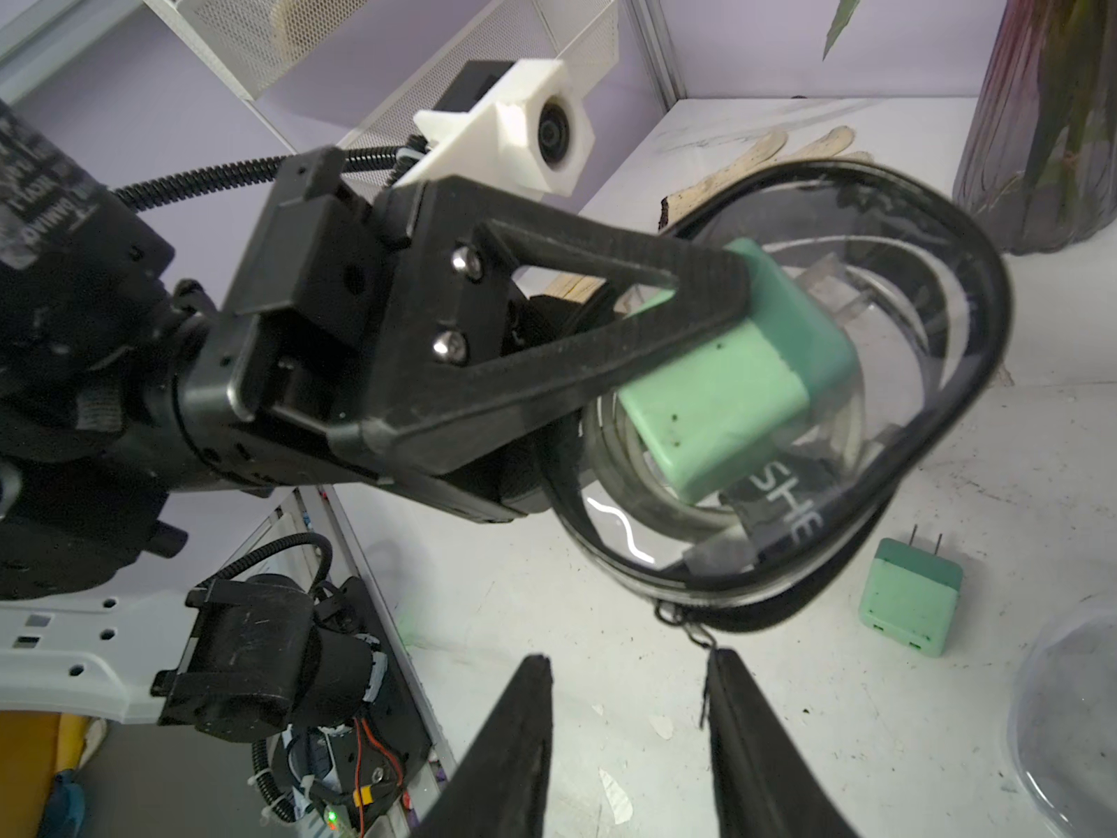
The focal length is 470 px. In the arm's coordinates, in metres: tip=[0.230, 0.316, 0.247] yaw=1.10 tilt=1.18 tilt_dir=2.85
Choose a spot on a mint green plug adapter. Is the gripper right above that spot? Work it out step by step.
Mint green plug adapter: at (718, 408)
Going straight down, the gripper lands at: (794, 765)
Offset right in the image ~ 0.030 m, after correcting for the viewing angle (in raw pixels, the point is left of the landing spot)
Offset up in the image ~ 0.039 m
Image right, in the arm's axes = (cos(yaw), sin(yaw)) = (cos(1.10), sin(1.10)) = (0.454, 0.891)
Image up, in the arm's axes = (-sin(yaw), cos(yaw)) = (-0.891, 0.454)
Move = offset right * image right + offset up * image up = 0.030 * (0.454, 0.891) + 0.039 * (-0.891, 0.454) = (-0.021, 0.044) m
Goal = tip + move = (0.230, 0.316) + (-0.021, 0.044) = (0.209, 0.360) m
Distance to move = sqrt((-0.021)**2 + 0.044**2) = 0.049 m
Lined up (within 0.02 m)? 0.049 >= 0.02, so no
